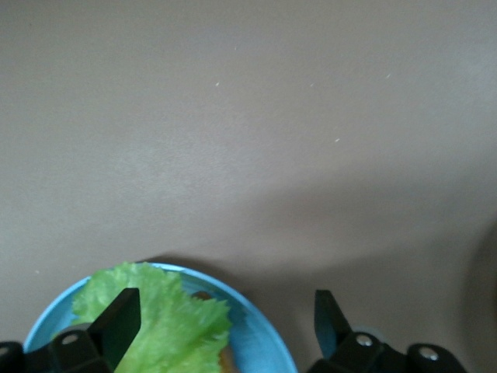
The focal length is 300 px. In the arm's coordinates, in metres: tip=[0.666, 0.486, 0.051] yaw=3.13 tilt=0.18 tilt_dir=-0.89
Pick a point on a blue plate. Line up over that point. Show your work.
Blue plate: pixel (259, 349)
Where the gripper would land: (243, 272)
Gap right in the picture ≈ 0.012 m
Gap up in the picture ≈ -0.048 m
Picture right, in the arm's axes = (cos(yaw), sin(yaw)) = (cos(3.13), sin(3.13)) = (-1.000, 0.012)
Picture up, in the arm's axes = (-sin(yaw), cos(yaw)) = (-0.012, -1.000)
Move = gap right × picture right + gap up × picture up = 0.012 × (-1.000, 0.012) + (-0.048) × (-0.012, -1.000) = (-0.011, 0.048) m
New position = tip + move = (0.666, 0.486) + (-0.011, 0.048) = (0.655, 0.534) m
Length of the move = √((-0.011)² + 0.048²) = 0.049 m
Lined up before moving (within 0.02 m)? 0.049 ≥ 0.02, so no
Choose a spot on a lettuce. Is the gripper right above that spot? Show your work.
Lettuce: pixel (183, 333)
Where the gripper would land: (243, 272)
Gap right in the picture ≈ -0.033 m
Gap up in the picture ≈ -0.027 m
Picture right, in the arm's axes = (cos(yaw), sin(yaw)) = (cos(3.13), sin(3.13)) = (-1.000, 0.012)
Picture up, in the arm's axes = (-sin(yaw), cos(yaw)) = (-0.012, -1.000)
Move = gap right × picture right + gap up × picture up = -0.033 × (-1.000, 0.012) + (-0.027) × (-0.012, -1.000) = (0.033, 0.027) m
New position = tip + move = (0.666, 0.486) + (0.033, 0.027) = (0.699, 0.513) m
Length of the move = √(0.033² + 0.027²) = 0.043 m
Lined up (within 0.02 m)? 0.043 ≥ 0.02, so no
